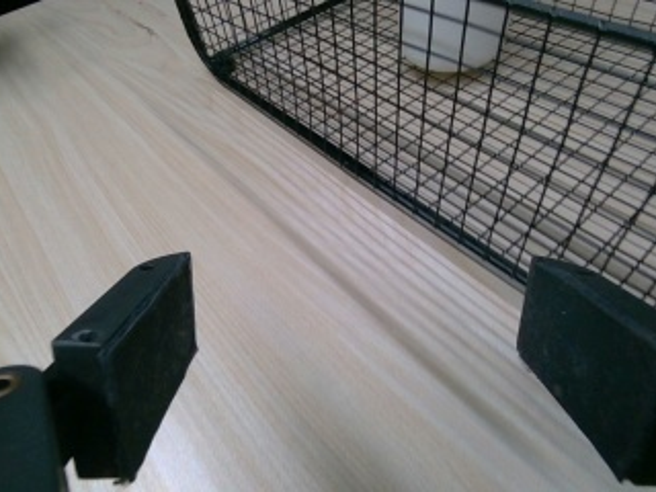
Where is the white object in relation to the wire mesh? Inside the wire basket
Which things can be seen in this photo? A black wire basket, a white rounded container, a light wood-grain surface and two dark gripper fingers are in view.
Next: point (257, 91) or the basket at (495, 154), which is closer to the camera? the basket at (495, 154)
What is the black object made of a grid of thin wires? It is a wire mesh basket.
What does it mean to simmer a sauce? To cook it gently just below boiling
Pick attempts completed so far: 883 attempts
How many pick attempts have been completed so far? 883 attempts
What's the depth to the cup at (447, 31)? approx. 25.4cm
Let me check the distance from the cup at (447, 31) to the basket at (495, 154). approx. 8.0cm
